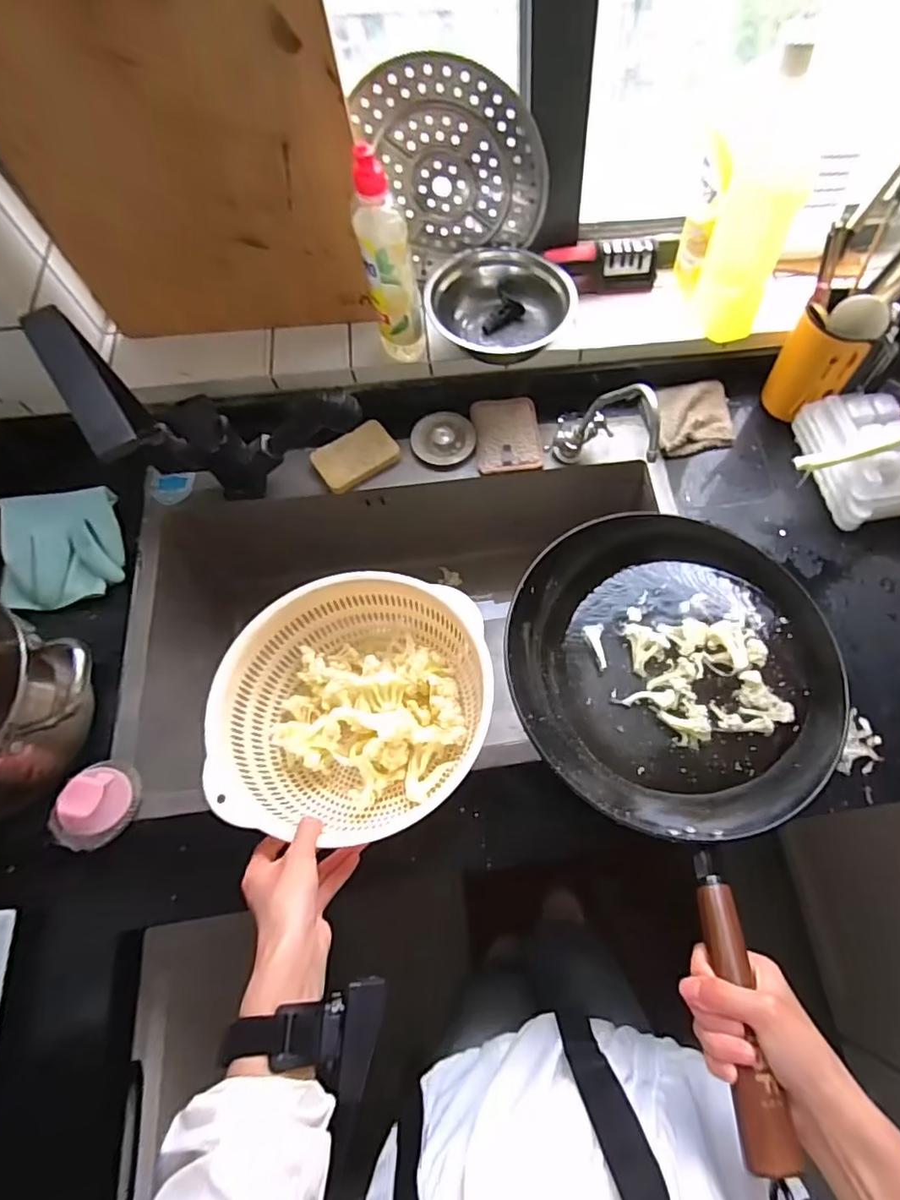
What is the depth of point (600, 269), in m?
0.78
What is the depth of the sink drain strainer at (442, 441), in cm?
79.5
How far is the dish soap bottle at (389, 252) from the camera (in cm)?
66.3
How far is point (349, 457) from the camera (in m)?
0.76
